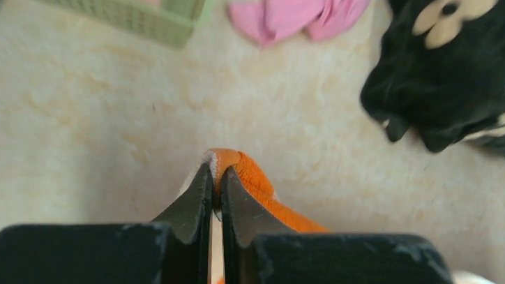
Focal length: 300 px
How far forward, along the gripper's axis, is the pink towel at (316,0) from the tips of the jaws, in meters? Approx. 0.352 meters
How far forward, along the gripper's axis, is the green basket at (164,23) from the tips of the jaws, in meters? Approx. 0.248 meters
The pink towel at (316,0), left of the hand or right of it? Right
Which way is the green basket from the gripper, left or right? Left
